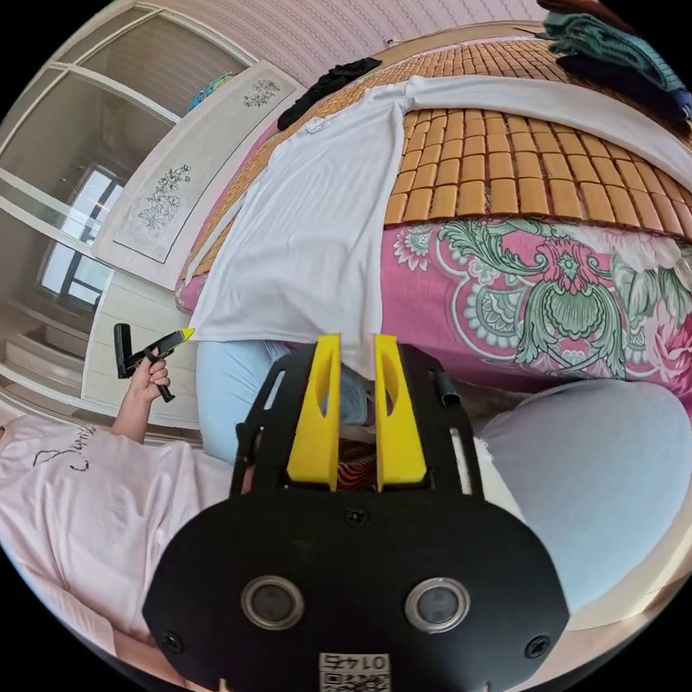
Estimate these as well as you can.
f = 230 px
is point (325,265) nearer to camera compared to the shirt at (316,213)
(Y/N) -> Y.
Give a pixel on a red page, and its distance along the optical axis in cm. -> There isn't a red page in this view.
Give the depth of the woven bamboo mat at (497,181) relative to the camera. Tell me briefly. -> It's about 14.3 cm away.
Find which of point (176,409) and point (285,202) lies farther from the camera. Tell me briefly. -> Point (176,409) sits farther back.
